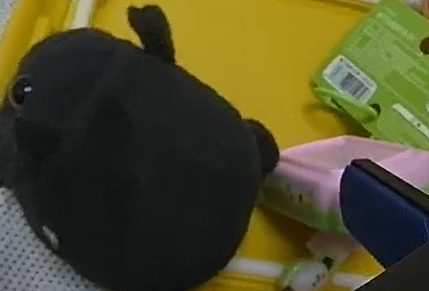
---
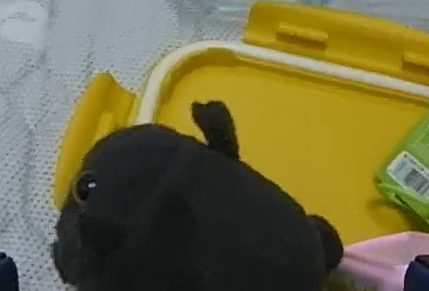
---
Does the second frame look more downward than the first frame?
no
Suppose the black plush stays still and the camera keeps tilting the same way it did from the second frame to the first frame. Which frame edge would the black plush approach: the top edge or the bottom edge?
the top edge
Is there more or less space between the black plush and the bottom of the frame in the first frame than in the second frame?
more
